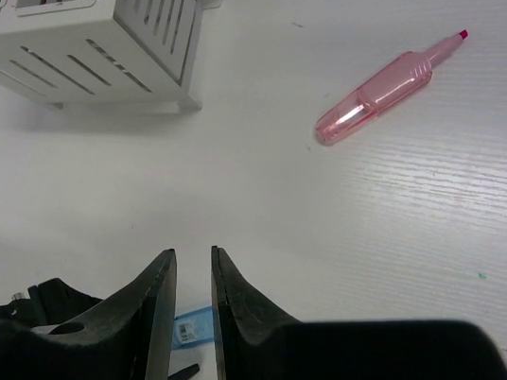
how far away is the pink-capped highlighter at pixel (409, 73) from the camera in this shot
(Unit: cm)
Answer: 25.5
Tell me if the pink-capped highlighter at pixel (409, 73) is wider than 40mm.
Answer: no
